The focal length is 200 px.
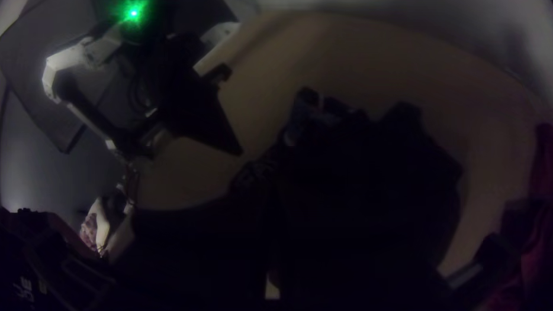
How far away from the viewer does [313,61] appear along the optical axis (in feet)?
1.27

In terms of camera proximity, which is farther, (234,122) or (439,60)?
(234,122)

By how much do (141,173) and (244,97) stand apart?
392mm

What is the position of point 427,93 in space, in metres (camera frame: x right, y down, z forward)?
(0.230, -0.086, 0.235)

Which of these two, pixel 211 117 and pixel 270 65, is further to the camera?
pixel 270 65

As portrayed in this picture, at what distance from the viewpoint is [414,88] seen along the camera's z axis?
0.819ft

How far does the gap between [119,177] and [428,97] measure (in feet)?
8.41

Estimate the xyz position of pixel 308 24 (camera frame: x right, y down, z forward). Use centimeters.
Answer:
(9.0, -35.6, 46.8)

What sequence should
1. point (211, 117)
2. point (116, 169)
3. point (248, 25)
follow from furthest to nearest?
1. point (116, 169)
2. point (248, 25)
3. point (211, 117)

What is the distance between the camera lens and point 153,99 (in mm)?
175

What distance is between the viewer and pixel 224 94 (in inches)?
19.09

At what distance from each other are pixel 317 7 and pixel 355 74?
0.46 meters

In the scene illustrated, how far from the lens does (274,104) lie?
0.38m

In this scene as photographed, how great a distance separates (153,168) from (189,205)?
0.23 m

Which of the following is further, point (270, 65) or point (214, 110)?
point (270, 65)

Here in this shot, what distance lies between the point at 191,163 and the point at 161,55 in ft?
0.96

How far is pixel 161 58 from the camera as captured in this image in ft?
0.53

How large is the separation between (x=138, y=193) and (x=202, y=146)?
285 mm

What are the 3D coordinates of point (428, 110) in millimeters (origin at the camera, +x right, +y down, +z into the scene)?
(218, -56, 225)

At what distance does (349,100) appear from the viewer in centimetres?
30.2

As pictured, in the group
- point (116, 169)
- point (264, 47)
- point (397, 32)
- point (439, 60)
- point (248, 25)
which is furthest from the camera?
point (116, 169)

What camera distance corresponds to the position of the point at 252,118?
15.37 inches

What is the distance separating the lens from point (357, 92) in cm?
30.0
